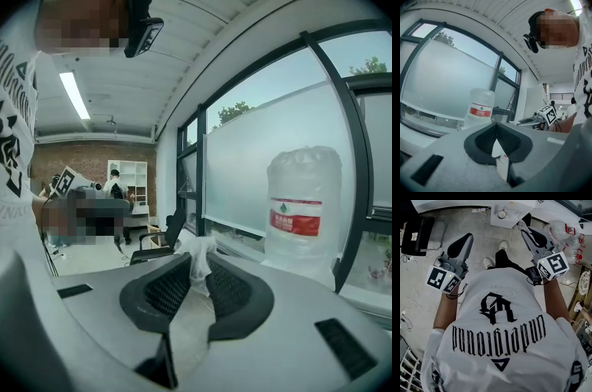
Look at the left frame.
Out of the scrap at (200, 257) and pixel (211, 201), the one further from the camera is pixel (211, 201).
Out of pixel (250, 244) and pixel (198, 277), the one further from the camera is pixel (250, 244).
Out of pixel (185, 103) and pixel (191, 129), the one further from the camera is pixel (191, 129).
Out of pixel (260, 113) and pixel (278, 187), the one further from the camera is pixel (260, 113).
